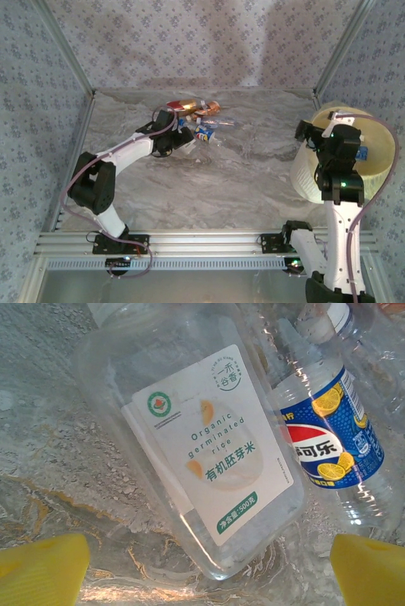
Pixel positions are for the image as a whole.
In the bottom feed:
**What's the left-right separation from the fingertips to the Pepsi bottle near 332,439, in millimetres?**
right 80 millimetres

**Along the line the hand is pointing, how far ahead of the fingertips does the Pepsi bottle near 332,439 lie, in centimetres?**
about 8.1 centimetres

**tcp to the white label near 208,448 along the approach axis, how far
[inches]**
about 1.8 inches

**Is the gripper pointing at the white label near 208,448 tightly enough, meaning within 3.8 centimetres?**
yes

